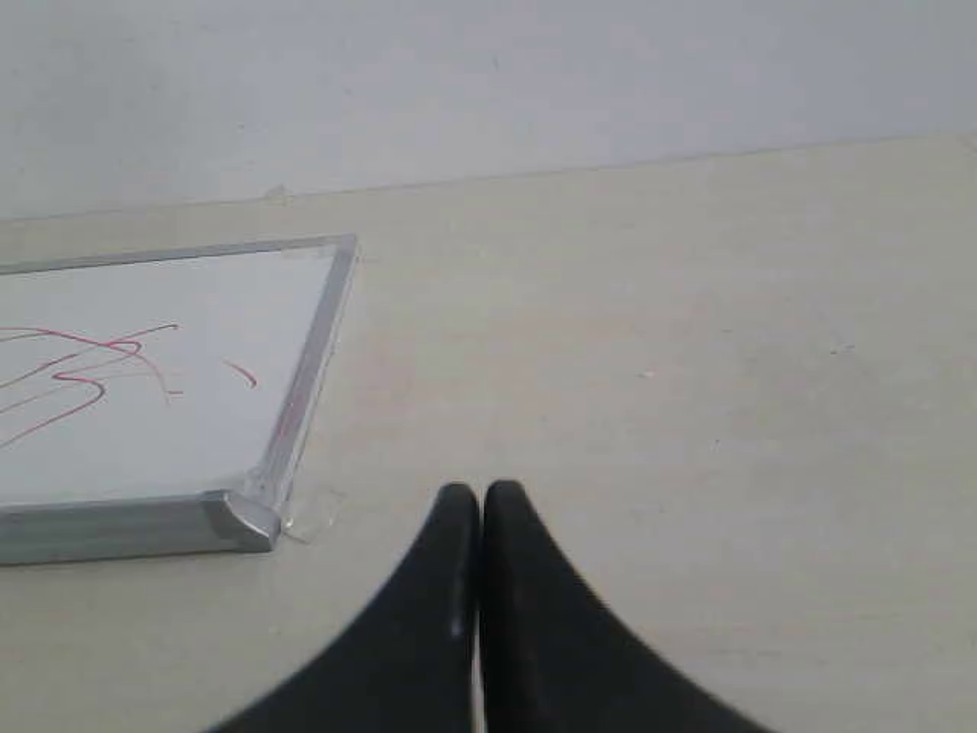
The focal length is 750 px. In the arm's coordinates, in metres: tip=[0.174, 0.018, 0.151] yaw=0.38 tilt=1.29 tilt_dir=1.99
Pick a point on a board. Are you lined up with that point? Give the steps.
Board: pixel (185, 411)
Going straight down, the gripper lands: below the picture
Offset right in the picture ≈ -0.197 m
Offset up in the picture ≈ 0.251 m
Picture right, in the arm's axes = (cos(yaw), sin(yaw)) = (cos(0.38), sin(0.38)) = (0.929, 0.371)
Picture up, in the arm's axes = (-sin(yaw), cos(yaw)) = (-0.371, 0.929)
Move = offset right × picture right + offset up × picture up = -0.197 × (0.929, 0.371) + 0.251 × (-0.371, 0.929) = (-0.276, 0.160) m
Target = tip + move = (0.174, 0.018) + (-0.276, 0.160) = (-0.102, 0.178) m
Length of the move = √((-0.276)² + 0.160²) = 0.319 m
Lined up (within 0.02 m)? 0.319 ≥ 0.02, so no
